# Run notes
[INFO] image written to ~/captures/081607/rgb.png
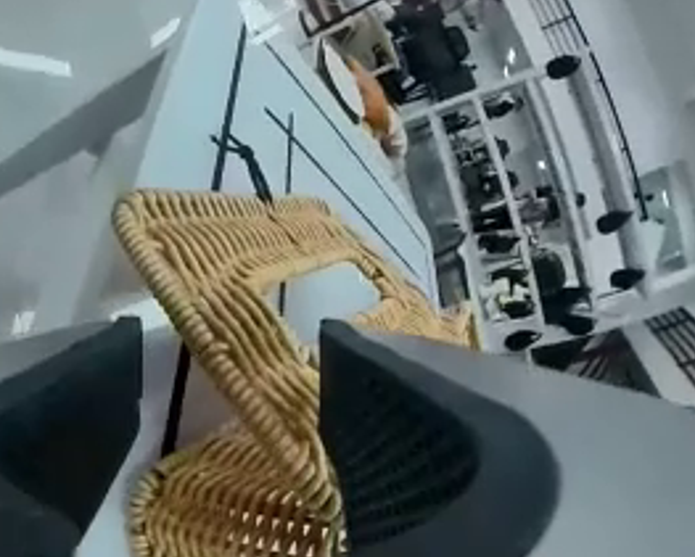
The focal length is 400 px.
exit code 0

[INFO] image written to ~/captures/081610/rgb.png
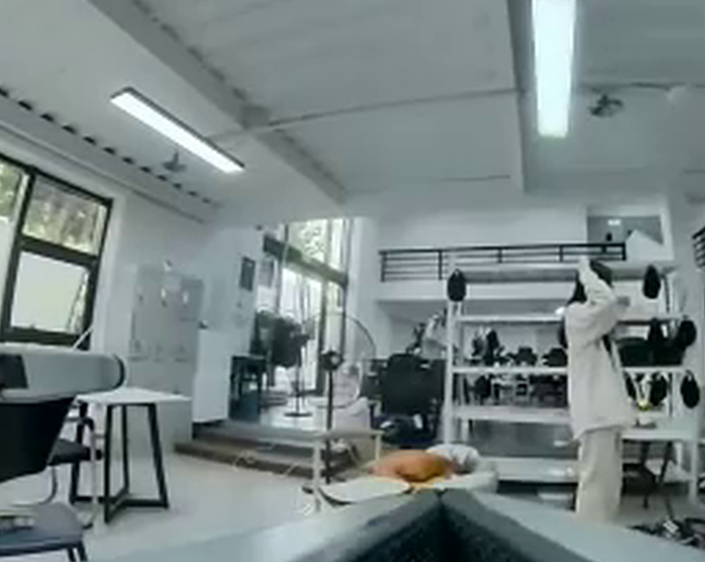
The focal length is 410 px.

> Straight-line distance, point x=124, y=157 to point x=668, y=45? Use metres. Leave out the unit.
4.757
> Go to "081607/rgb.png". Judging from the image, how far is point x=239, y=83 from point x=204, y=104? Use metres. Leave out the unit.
0.051
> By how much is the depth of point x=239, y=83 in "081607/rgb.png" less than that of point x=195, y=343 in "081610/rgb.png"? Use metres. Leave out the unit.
4.371
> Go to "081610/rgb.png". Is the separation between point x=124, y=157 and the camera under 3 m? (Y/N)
N.
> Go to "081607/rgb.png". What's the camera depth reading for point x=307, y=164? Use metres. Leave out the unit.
0.335
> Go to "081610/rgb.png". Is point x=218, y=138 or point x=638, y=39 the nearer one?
point x=638, y=39
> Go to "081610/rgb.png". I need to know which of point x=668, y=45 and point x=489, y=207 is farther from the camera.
point x=489, y=207
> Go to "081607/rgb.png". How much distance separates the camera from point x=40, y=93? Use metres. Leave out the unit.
0.755
